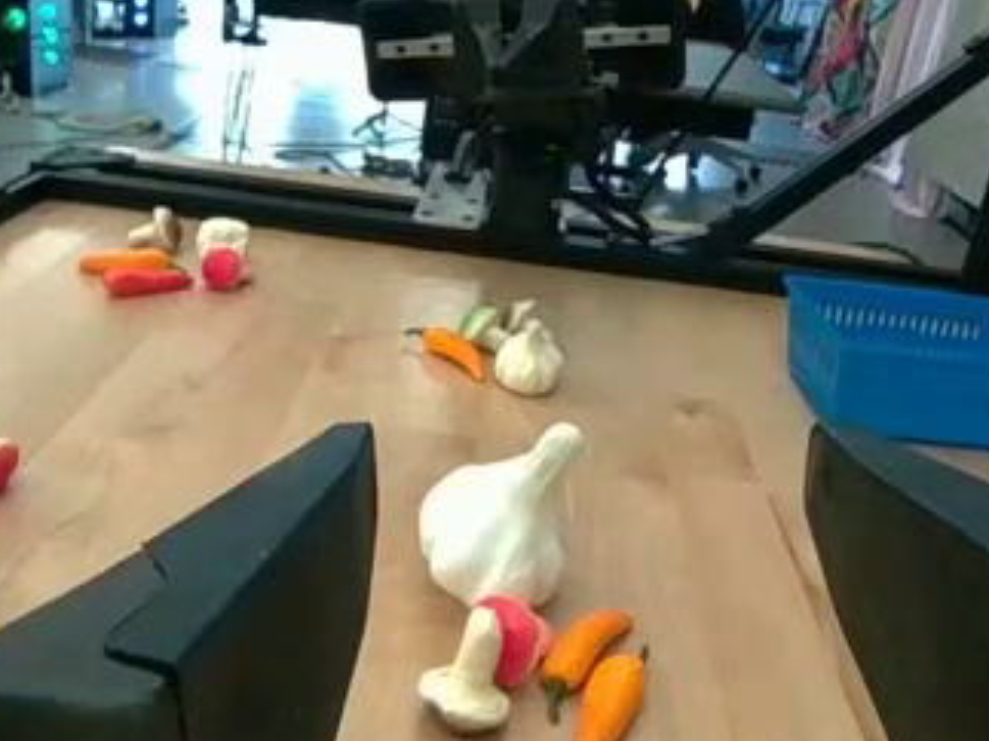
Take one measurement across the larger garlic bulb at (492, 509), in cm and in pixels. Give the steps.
Physical span ≈ 5.2 cm
Edge pixels: (425, 499), (564, 521)
Span in pixels = √((564 - 425)² + (521 - 499)²) = 141 px
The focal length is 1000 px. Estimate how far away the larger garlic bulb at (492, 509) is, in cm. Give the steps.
Depth = focal length × physical span / span in pixels = 1000 × 5.2 / 141 = 36.9 cm
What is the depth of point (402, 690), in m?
0.326
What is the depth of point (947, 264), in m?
0.824
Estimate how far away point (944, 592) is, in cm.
8.0
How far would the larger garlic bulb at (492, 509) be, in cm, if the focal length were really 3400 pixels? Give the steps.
Depth = focal length × physical span / span in pixels = 3400 × 5.2 / 141 = 125.4 cm
